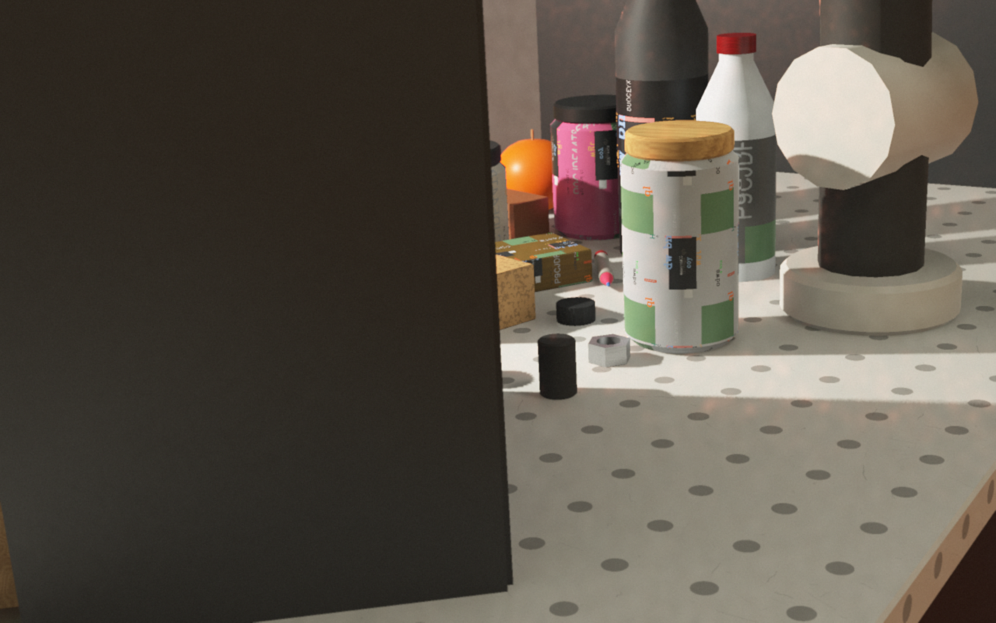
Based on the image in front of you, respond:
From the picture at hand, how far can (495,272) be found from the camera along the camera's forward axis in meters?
0.577

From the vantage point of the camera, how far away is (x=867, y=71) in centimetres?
87.5

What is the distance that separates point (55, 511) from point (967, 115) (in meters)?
0.660

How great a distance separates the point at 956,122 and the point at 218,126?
57.7cm

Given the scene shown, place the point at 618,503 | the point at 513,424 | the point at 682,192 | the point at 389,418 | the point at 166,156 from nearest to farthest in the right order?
the point at 166,156, the point at 389,418, the point at 618,503, the point at 513,424, the point at 682,192

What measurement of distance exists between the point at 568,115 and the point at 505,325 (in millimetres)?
277

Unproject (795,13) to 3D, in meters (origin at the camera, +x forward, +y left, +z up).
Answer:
(1.385, -0.303, 0.303)

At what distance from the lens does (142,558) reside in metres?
0.584

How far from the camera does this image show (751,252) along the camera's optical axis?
105.6cm

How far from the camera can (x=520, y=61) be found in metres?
4.962

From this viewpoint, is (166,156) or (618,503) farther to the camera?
(618,503)

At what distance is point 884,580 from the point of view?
0.608 metres

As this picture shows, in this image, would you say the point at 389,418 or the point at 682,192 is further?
the point at 682,192

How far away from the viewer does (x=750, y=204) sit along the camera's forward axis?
3.427ft

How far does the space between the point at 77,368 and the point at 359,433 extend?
11.9cm

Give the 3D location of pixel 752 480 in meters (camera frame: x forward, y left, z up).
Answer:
(0.715, -0.134, -0.089)

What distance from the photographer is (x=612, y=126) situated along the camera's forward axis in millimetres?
1177

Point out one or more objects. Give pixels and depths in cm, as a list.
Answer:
- cylinder [557, 366]: 83.3 cm
- jar [585, 167]: 118.5 cm
